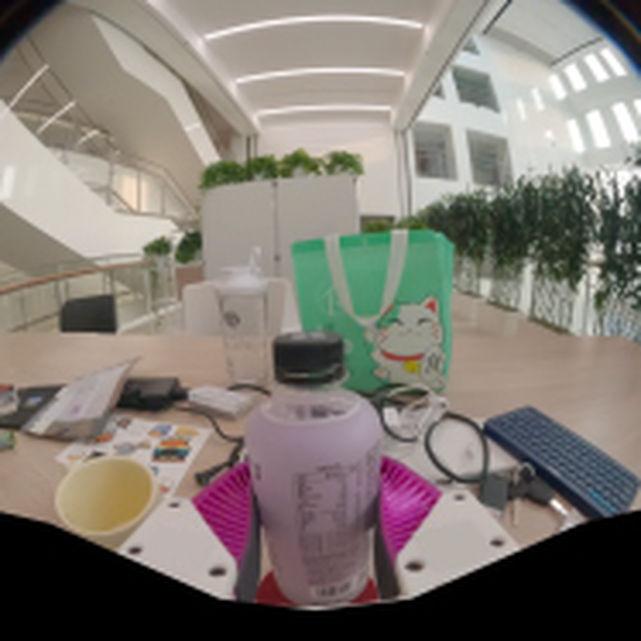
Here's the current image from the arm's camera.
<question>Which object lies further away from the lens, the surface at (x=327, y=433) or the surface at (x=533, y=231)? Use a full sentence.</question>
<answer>Between the surface at (x=327, y=433) and the surface at (x=533, y=231), the one lying at greater depth is the surface at (x=533, y=231).</answer>
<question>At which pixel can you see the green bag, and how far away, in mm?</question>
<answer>(x=378, y=299), 450 mm</answer>
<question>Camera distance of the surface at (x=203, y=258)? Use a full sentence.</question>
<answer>The surface at (x=203, y=258) lies at roughly 2870 mm from the camera.</answer>
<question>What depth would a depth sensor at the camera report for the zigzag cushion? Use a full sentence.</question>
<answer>I'd need a view that shows the zigzag cushion, and this one doesn't.</answer>
